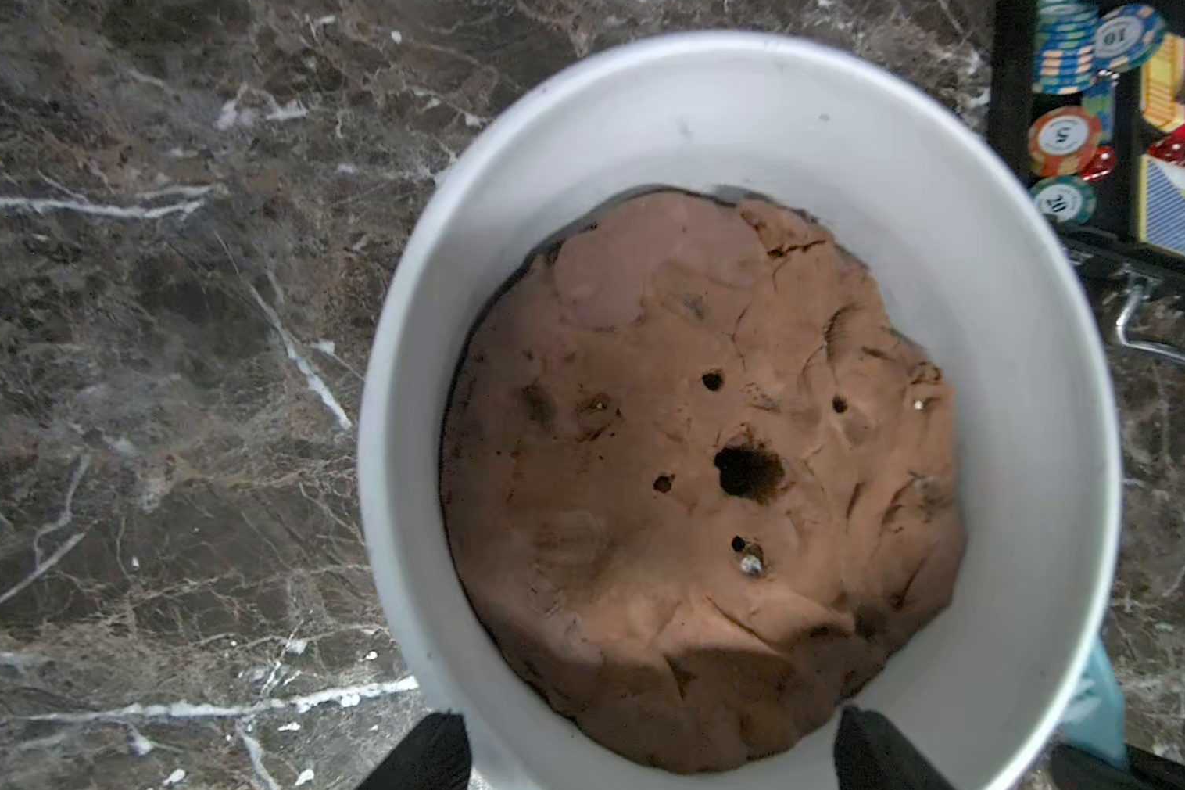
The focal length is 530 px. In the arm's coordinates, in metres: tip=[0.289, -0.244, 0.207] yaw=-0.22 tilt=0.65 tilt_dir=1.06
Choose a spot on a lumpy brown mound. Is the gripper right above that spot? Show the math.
Lumpy brown mound: at (694, 468)
Where the gripper would land: (608, 655)
Gap right in the image: about 0.027 m
Gap up in the image: about 0.051 m
Image right, in the arm's axes = (cos(yaw), sin(yaw)) = (cos(-0.22), sin(-0.22)) = (0.976, -0.218)
Image up, in the arm's axes = (-sin(yaw), cos(yaw)) = (0.218, 0.976)
Move = gap right * image right + gap up * image up = 0.027 * (0.976, -0.218) + 0.051 * (0.218, 0.976) = (0.037, 0.044) m
Target = tip + move = (0.289, -0.244) + (0.037, 0.044) = (0.326, -0.200) m
Length of the move = sqrt(0.037^2 + 0.044^2) = 0.057 m
Lined up (within 0.02 m)? 0.057 >= 0.02, so no
